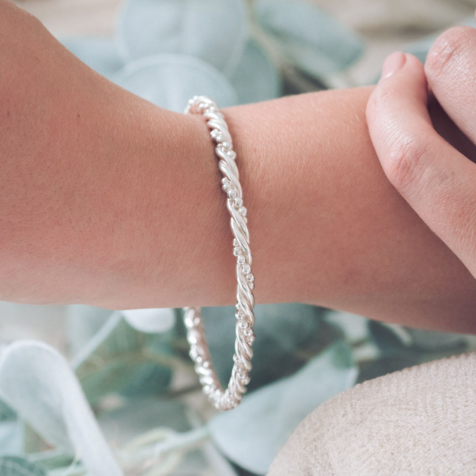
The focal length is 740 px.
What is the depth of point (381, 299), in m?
0.171
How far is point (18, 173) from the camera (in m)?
0.137
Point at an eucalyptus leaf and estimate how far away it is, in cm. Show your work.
Pixel: (280, 410)
Endpoints: (223, 452), (350, 354)
Span in pixels = sqrt((350 - 223)**2 + (452 - 354)**2) = 160 px
Real span ~ 4.2 cm
Depth = focal length * real span / span in pixels = 740 * 4.2 / 160 = 19.4 cm
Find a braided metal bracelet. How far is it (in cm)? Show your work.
Pixel: (241, 274)
Endpoints: (212, 100), (229, 407)
Span in pixels = sqrt((229 - 212)**2 + (407 - 100)**2) = 307 px
Real span ~ 6.7 cm
Depth = focal length * real span / span in pixels = 740 * 6.7 / 307 = 16.1 cm
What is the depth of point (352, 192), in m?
0.162
